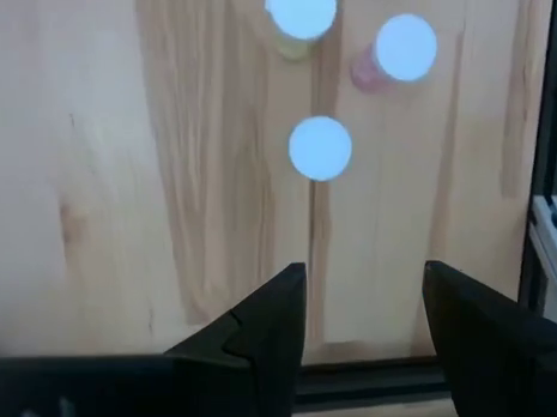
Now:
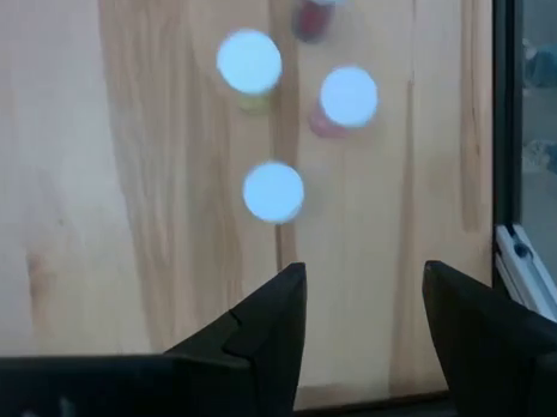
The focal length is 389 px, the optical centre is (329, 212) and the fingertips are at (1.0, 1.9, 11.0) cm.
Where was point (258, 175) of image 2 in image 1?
[304, 130]
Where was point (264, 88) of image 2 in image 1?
[316, 34]
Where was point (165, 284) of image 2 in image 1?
[197, 236]
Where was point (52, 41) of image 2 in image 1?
out of view
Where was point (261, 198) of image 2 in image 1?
[307, 155]
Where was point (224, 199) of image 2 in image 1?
[259, 151]
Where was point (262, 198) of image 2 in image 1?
[308, 156]
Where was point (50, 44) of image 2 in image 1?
out of view
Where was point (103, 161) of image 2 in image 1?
[134, 106]
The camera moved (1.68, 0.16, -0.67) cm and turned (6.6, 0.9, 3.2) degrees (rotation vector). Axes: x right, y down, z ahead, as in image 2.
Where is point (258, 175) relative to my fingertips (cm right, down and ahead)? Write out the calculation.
Same point in image 1: (304, 130)
Lens distortion: small
Without the rotation = (304, 130) rotated by (-6.6, -0.9, -3.2) degrees = (295, 177)
Disparity in x = 295 - 258 = 37 px
Pixels from centre = 295 - 329 = -34 px
Depth = (focal length * move right - pixels from centre * move ahead) / disparity = (389 * 1.68 - (-34) * (-0.67)) / 37 = (653.52 - 22.78) / 37 = 630.74 / 37 = 17.0 cm
Right of the camera = (x - centre x) * depth / focal length = (258 - 329) * 17.0 / 389 = -3.1 cm
Down from the camera = (y - centre y) * depth / focal length = (175 - 212) * 17.0 / 389 = -1.6 cm
Offset = (right, down, depth) - fingertips = (-3.1, -1.6, 17.0) - (1.0, 1.9, 11.0) = (-4.1, -3.5, 6.0) cm
Between the fingers? no
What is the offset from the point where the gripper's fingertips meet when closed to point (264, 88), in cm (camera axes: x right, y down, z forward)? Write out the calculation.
Same point in image 1: (316, 34)
Lens distortion: small
Without the rotation = (316, 34) rotated by (-6.6, -0.9, -3.2) degrees = (302, 87)
Disparity in x = 302 - 264 = 38 px
Pixels from centre = 302 - 329 = -27 px
Depth = (focal length * move right - pixels from centre * move ahead) / disparity = (389 * 1.68 - (-27) * (-0.67)) / 38 = (653.52 - 18.09) / 38 = 635.43 / 38 = 16.7 cm
Right of the camera = (x - centre x) * depth / focal length = (264 - 329) * 16.7 / 389 = -2.8 cm
Down from the camera = (y - centre y) * depth / focal length = (88 - 212) * 16.7 / 389 = -5.3 cm
Offset = (right, down, depth) - fingertips = (-2.8, -5.3, 16.7) - (1.0, 1.9, 11.0) = (-3.8, -7.2, 5.7) cm
Between the fingers? no
